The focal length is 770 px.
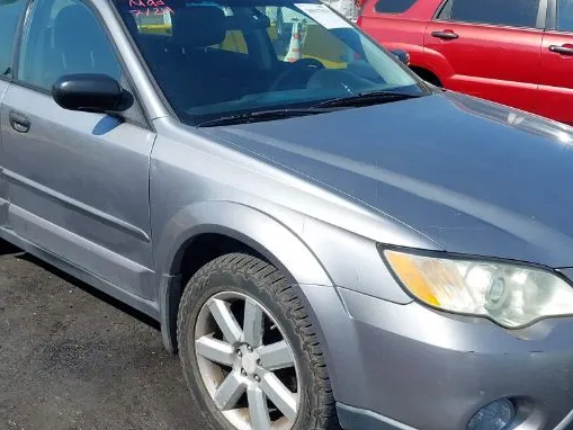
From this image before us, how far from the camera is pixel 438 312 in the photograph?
2.20 meters

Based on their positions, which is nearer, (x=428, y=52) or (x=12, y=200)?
(x=12, y=200)

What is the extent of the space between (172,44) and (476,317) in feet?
5.95

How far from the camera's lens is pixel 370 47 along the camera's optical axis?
4038 millimetres

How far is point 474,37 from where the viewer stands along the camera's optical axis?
259 inches

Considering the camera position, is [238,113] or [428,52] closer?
[238,113]

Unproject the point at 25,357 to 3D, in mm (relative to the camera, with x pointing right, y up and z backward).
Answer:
(-1185, -644, -3577)

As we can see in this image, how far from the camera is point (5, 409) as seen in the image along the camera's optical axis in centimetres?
317

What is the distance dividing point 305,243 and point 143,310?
3.60 ft

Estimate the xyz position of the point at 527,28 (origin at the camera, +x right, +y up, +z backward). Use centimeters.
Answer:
(204, 157, -639)

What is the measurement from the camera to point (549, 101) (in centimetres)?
629

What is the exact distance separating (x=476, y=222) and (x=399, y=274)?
31cm

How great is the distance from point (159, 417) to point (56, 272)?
66.6 inches

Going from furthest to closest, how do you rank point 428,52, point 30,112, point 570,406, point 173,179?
point 428,52, point 30,112, point 173,179, point 570,406

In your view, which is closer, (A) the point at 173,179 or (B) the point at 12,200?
(A) the point at 173,179

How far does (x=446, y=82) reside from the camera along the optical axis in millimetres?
6761

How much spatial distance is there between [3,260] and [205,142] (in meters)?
2.42

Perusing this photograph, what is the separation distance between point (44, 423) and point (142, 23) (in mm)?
1681

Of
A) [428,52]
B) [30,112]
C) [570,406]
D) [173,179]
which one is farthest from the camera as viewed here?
[428,52]

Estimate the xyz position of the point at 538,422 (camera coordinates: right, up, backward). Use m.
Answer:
(0.73, -0.60, -2.25)

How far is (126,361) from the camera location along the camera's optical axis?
3.52 meters

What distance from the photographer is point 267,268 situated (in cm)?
254

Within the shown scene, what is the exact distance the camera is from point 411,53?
688 centimetres
